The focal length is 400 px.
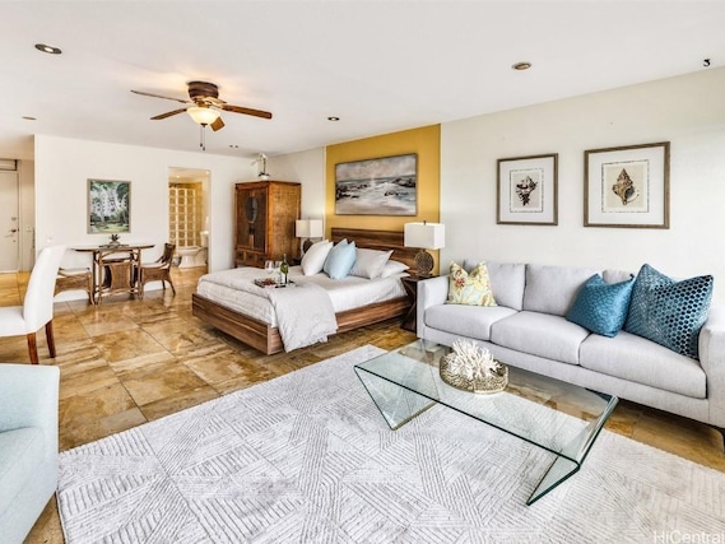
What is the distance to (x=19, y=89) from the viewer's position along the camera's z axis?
11.7 ft

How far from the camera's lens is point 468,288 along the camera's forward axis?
403cm

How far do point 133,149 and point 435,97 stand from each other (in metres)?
5.16

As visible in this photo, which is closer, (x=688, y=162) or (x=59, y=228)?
(x=688, y=162)

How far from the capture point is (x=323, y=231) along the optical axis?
6.47 m

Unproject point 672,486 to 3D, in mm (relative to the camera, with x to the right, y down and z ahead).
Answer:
(1534, 1062, 2040)

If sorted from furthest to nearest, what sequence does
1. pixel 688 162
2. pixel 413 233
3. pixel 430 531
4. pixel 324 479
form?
pixel 413 233, pixel 688 162, pixel 324 479, pixel 430 531

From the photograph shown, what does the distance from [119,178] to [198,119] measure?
3753mm

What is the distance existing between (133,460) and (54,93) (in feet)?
11.6

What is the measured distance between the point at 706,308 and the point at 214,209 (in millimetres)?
7066

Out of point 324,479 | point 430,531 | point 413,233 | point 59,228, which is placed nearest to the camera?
point 430,531

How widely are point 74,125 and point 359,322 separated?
440 cm

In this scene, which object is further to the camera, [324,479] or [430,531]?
[324,479]

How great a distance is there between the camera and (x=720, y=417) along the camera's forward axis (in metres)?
2.40

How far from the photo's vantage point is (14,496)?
138 cm

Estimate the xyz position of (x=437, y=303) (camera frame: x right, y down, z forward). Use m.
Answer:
(0.76, 0.32, 4.12)

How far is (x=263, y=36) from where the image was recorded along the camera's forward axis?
2559mm

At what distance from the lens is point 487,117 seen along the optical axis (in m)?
4.43

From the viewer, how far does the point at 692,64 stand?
9.99 feet

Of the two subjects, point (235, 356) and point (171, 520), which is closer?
point (171, 520)

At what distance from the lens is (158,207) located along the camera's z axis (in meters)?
6.86

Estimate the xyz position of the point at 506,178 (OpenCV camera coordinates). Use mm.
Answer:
(1524, -987, 4307)

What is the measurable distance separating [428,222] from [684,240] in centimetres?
254
